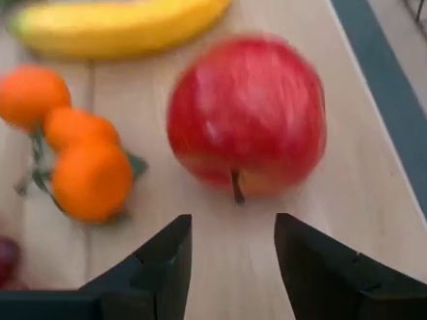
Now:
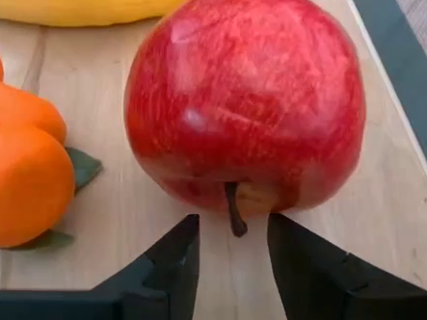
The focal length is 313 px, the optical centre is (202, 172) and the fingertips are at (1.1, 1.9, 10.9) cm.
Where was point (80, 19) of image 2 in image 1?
[118, 51]
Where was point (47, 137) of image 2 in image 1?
[112, 146]
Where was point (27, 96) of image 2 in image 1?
[94, 117]
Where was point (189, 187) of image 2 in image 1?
[211, 171]
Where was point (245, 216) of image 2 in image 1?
[244, 192]
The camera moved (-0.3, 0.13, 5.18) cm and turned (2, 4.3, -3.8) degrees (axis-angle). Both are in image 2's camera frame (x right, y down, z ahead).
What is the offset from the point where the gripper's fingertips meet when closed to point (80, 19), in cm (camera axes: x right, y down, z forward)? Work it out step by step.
Match in image 1: (118, 51)
Lens distortion: small
Corrected for the turn = (118, 51) rotated by (-2, -4.3, 3.8) degrees = (102, 55)
Disparity in y = 55 - 19 = 36 px
Pixels from centre = 55 - 172 = -117 px
Depth = (focal length * move down - pixels from centre * move ahead) / disparity = (313 * 0.13 - (-117) * 5.18) / 36 = (40.69 - (-606.06)) / 36 = 646.75 / 36 = 18.0 cm
Right of the camera = (x - centre x) * depth / focal length = (80 - 202) * 18.0 / 313 = -7.0 cm
Down from the camera = (y - centre y) * depth / focal length = (19 - 172) * 18.0 / 313 = -8.8 cm
Offset = (right, down, depth) - fingertips = (-7.0, -8.8, 18.0) - (1.1, 1.9, 10.9) = (-8.1, -10.7, 7.1) cm
Would closing now pinch that exact spot? no
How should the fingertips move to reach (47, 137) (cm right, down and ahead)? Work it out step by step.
Match in image 1: (112, 146)
Lens distortion: small
Corrected for the turn = (112, 146) rotated by (-2, -4.3, 3.8) degrees = (88, 150)
Disparity in x = 88 - 47 = 41 px
Pixels from centre = 88 - 202 = -114 px
Depth = (focal length * move right - pixels from centre * move ahead) / disparity = (313 * (-0.3) - (-114) * 5.18) / 41 = (-93.9 - (-590.52)) / 41 = 496.62 / 41 = 12.1 cm
Right of the camera = (x - centre x) * depth / focal length = (47 - 202) * 12.1 / 313 = -6.0 cm
Down from the camera = (y - centre y) * depth / focal length = (137 - 172) * 12.1 / 313 = -1.4 cm
Offset = (right, down, depth) - fingertips = (-6.0, -1.4, 12.1) - (1.1, 1.9, 10.9) = (-7.1, -3.3, 1.2) cm
Would closing now pinch that exact spot? no
